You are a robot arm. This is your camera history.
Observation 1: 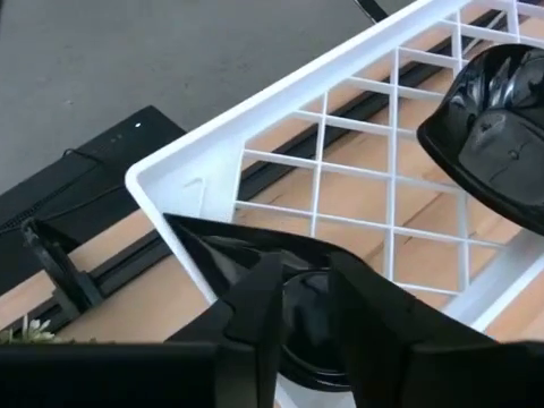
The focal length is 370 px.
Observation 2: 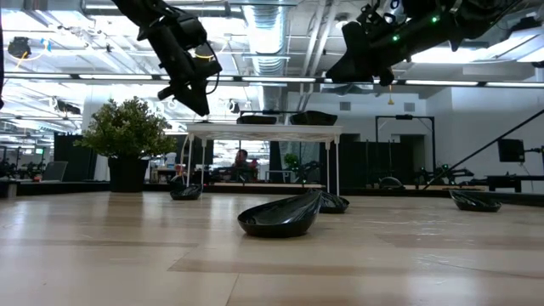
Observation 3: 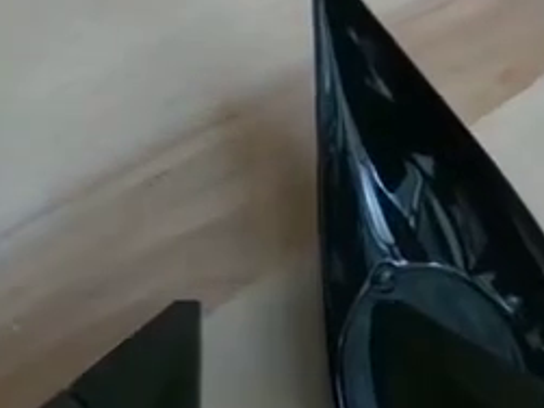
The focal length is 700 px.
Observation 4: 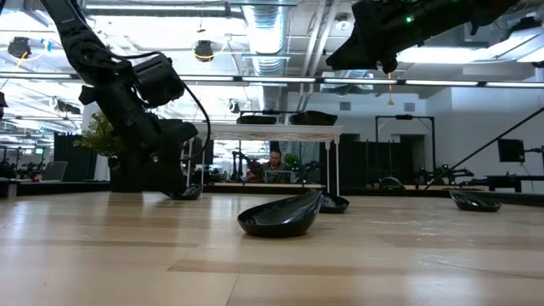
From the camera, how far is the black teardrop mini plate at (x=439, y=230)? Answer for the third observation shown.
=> 4.9 in
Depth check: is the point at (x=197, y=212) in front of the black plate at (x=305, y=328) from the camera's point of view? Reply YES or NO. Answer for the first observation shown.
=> NO
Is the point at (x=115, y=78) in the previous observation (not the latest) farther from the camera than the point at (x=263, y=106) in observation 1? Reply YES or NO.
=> NO
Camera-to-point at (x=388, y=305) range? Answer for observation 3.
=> 4.4 in
